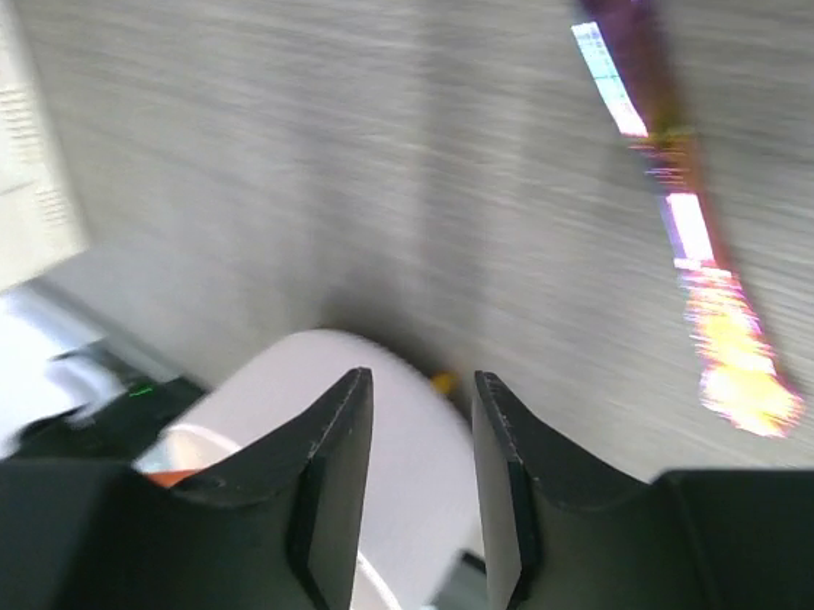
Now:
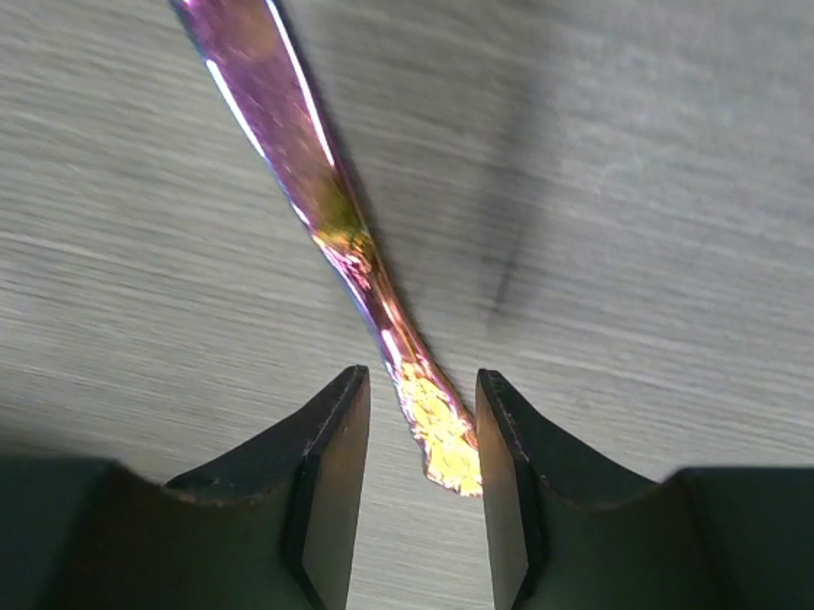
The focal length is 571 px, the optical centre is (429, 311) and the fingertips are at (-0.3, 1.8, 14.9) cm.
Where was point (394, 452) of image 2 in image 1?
[678, 372]
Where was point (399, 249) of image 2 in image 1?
[714, 150]
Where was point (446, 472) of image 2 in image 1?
[733, 401]
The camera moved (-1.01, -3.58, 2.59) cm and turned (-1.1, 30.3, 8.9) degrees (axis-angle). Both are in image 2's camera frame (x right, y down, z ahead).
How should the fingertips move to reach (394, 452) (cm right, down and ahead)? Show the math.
Match in image 1: (678, 372)
Lens distortion: small
With the camera's turn undone = (678, 372) rotated by (1.1, -30.3, -8.9) degrees = (368, 343)
Parallax in y = 343 - 452 = -109 px
Pixels from centre = 343 - 311 = 32 px
Depth = (focal length × move down - pixels from centre × move ahead) / parallax = (571 × (-3.58) - 32 × 2.59) / (-109) = (-2044.18 - 82.88) / (-109) = -2127.06 / (-109) = 19.5 cm
Right of the camera = (x - centre x) × depth / focal length = (394 - 429) × 19.5 / 571 = -1.2 cm
Down from the camera = (y - centre y) × depth / focal length = (452 - 311) × 19.5 / 571 = 4.8 cm
Offset = (right, down, depth) - fingertips = (-1.2, 4.8, 19.5) - (-0.3, 1.8, 14.9) = (-0.9, 3.0, 4.6) cm
Is that point where the fingertips would close? no
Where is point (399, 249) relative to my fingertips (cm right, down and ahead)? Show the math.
Match in image 1: (714, 150)
Lens distortion: small
With the camera's turn undone = (714, 150) rotated by (1.1, -30.3, -8.9) degrees = (367, 138)
Parallax in y = 138 - 249 = -111 px
Pixels from centre = 138 - 311 = -173 px
Depth = (focal length × move down - pixels from centre × move ahead) / parallax = (571 × (-3.58) - (-173) × 2.59) / (-111) = (-2044.18 - (-448.07)) / (-111) = -1596.11 / (-111) = 14.4 cm
Right of the camera = (x - centre x) × depth / focal length = (399 - 429) × 14.4 / 571 = -0.8 cm
Down from the camera = (y - centre y) × depth / focal length = (249 - 311) × 14.4 / 571 = -1.6 cm
Offset = (right, down, depth) - fingertips = (-0.8, -1.6, 14.4) - (-0.3, 1.8, 14.9) = (-0.5, -3.4, -0.5) cm
Is that point where the fingertips would close? no
